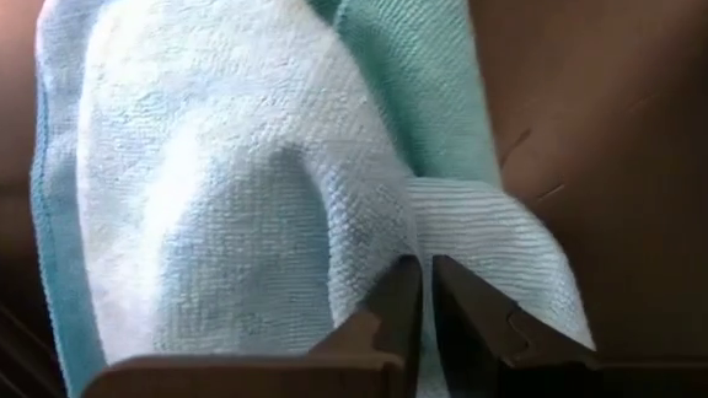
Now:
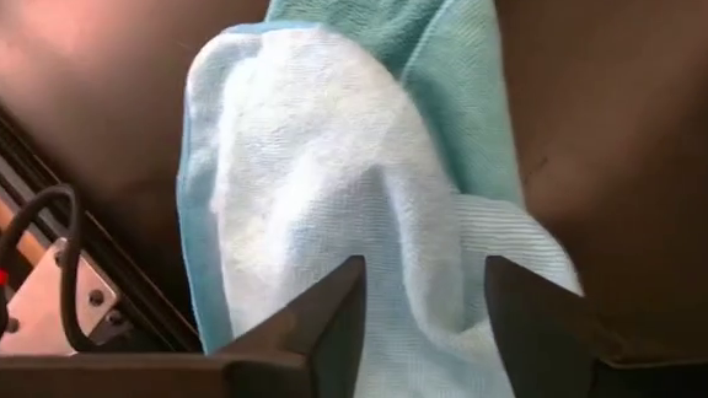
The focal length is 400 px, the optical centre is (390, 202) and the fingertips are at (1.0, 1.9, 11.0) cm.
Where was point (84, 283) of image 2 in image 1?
out of view
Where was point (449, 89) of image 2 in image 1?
[397, 36]
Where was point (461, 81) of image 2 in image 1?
[413, 25]
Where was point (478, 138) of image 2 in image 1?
[439, 102]
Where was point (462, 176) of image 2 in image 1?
[422, 152]
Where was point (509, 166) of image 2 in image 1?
[481, 138]
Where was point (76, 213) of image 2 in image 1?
out of view
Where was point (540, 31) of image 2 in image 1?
out of view
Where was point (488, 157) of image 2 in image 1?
[453, 128]
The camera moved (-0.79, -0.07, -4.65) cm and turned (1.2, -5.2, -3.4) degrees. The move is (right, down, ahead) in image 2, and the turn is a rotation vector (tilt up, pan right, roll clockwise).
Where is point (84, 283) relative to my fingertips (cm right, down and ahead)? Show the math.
Same point in image 1: out of view, so can't triangulate
Estimated depth ~ 21.6 cm
Right of the camera ~ -16.8 cm
Down from the camera ~ 4.4 cm
From the fingertips = (right, down, depth) - fingertips = (-16.8, 4.4, 21.6) - (1.0, 1.9, 11.0) = (-17.8, 2.5, 10.6) cm
Between the fingers? no
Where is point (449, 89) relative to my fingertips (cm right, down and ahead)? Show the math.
Same point in image 1: (397, 36)
Lens distortion: small
Without the rotation = (397, 36) rotated by (-1.2, 5.2, 3.4) degrees = (443, 46)
Disparity in y = 46 - 89 = -43 px
Pixels from centre = 46 - 202 = -156 px
Depth = (focal length * move down - pixels from centre * move ahead) / disparity = (400 * (-0.07) - (-156) * (-4.65)) / (-43) = (-28 - 725.4) / (-43) = -753.4 / (-43) = 17.5 cm
Right of the camera = (x - centre x) * depth / focal length = (449 - 390) * 17.5 / 400 = 2.6 cm
Down from the camera = (y - centre y) * depth / focal length = (89 - 202) * 17.5 / 400 = -4.9 cm
From the fingertips = (right, down, depth) - fingertips = (2.6, -4.9, 17.5) - (1.0, 1.9, 11.0) = (1.6, -6.8, 6.5) cm
Between the fingers? no
